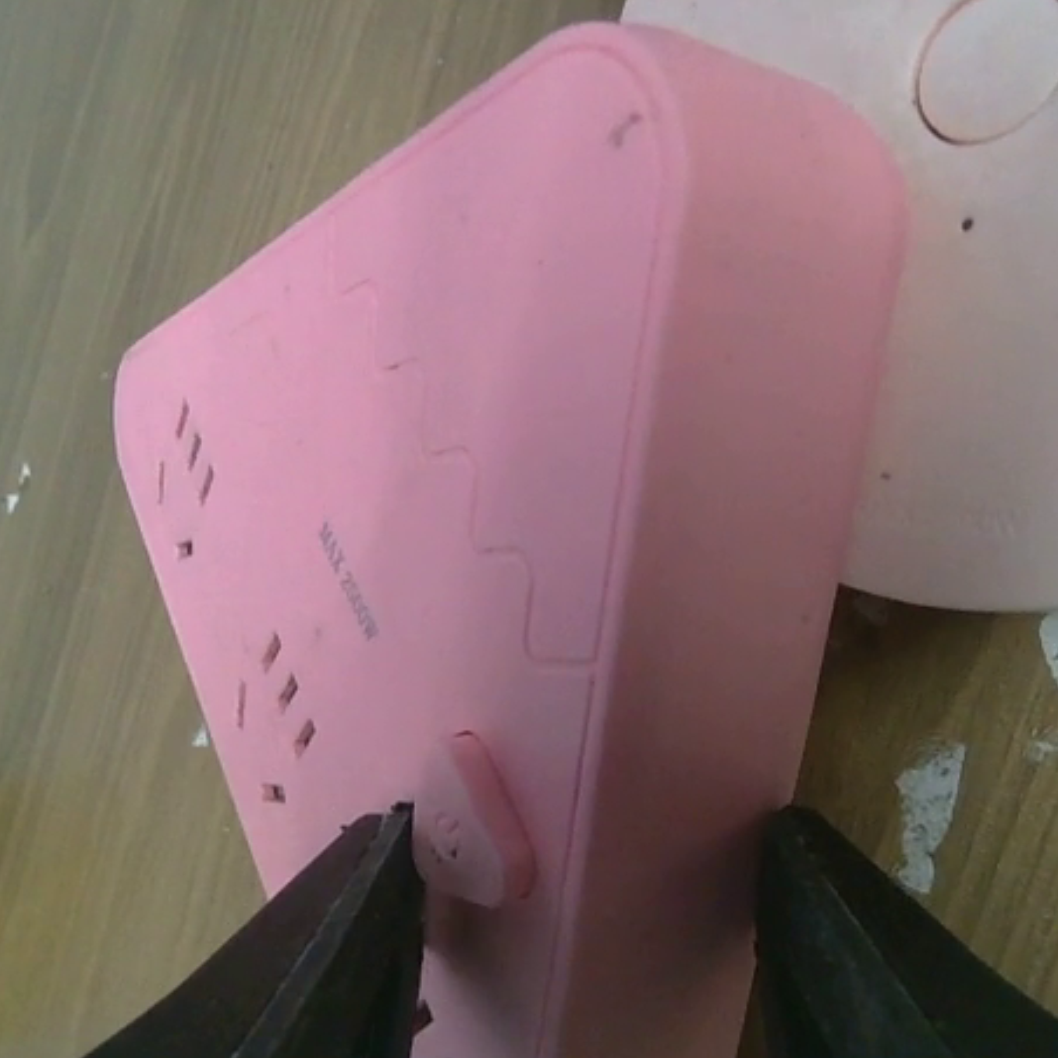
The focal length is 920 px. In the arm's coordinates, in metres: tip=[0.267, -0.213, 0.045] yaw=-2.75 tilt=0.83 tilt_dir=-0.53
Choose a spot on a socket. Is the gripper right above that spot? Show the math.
Socket: pixel (520, 420)
Spot straight below the gripper: (588, 870)
Error right in the picture ≈ 0.010 m (as if seen from straight overhead; perspective puts the point's pixel left of the landing spot)
Error up in the picture ≈ 0.040 m
Picture right, in the arm's axes = (cos(yaw), sin(yaw)) = (cos(-2.75), sin(-2.75)) = (-0.924, -0.382)
Picture up, in the arm's axes = (-sin(yaw), cos(yaw)) = (0.382, -0.924)
Move = error right × picture right + error up × picture up = 0.010 × (-0.924, -0.382) + 0.040 × (0.382, -0.924) = (0.006, -0.041) m
New position = tip + move = (0.267, -0.213) + (0.006, -0.041) = (0.273, -0.254) m
Length of the move = √(0.006² + (-0.041)²) = 0.041 m
Lined up (within 0.02 m)? 0.041 ≥ 0.02, so no
